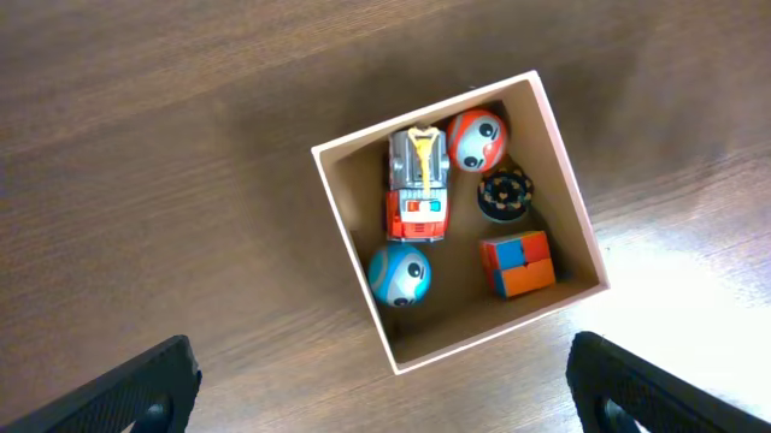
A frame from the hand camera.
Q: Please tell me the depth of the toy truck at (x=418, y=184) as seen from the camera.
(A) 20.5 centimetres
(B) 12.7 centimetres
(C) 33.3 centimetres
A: C
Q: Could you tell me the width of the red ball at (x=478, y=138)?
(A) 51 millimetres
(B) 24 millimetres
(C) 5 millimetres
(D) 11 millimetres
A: A
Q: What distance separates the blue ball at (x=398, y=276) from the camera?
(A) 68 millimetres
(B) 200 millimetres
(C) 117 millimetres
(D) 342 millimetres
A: D
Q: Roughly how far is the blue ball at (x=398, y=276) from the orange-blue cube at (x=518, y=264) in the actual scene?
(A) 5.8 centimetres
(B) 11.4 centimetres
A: B
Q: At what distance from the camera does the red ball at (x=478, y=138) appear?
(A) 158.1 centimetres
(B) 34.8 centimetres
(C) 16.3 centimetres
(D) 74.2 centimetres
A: B
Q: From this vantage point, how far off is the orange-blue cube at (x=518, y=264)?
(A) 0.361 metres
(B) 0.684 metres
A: A
